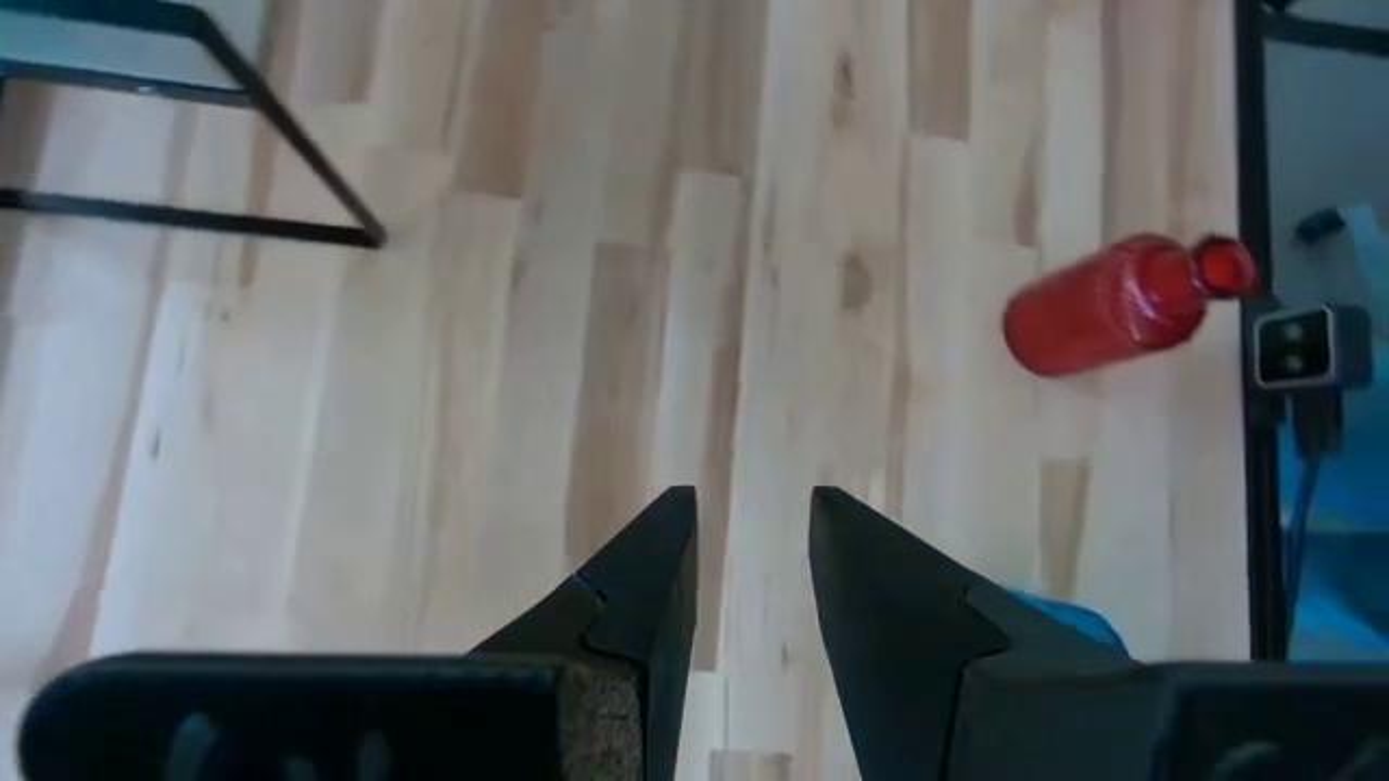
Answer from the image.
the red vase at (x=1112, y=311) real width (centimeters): 5.3
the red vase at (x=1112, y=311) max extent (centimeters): 12.7
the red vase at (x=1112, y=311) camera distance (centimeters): 33.0
